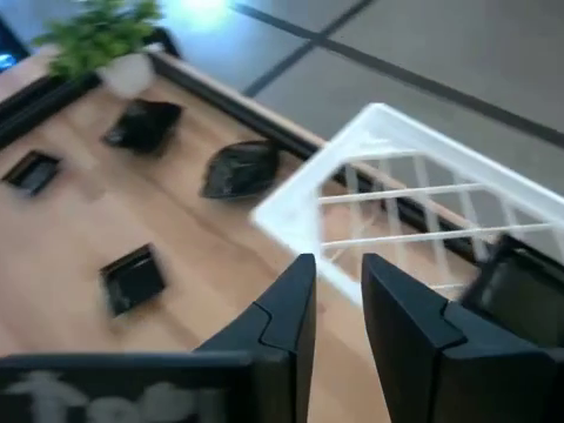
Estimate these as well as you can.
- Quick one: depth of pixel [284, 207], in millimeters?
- It's roughly 263 mm from the lens.
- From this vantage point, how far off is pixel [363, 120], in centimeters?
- Maybe 28.9 cm.
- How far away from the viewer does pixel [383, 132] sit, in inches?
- Around 11.3 in.
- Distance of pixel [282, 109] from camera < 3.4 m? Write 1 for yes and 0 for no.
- 1
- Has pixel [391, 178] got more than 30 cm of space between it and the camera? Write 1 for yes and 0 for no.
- 1
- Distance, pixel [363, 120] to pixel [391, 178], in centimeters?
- Roughly 14.3 cm in a straight line.
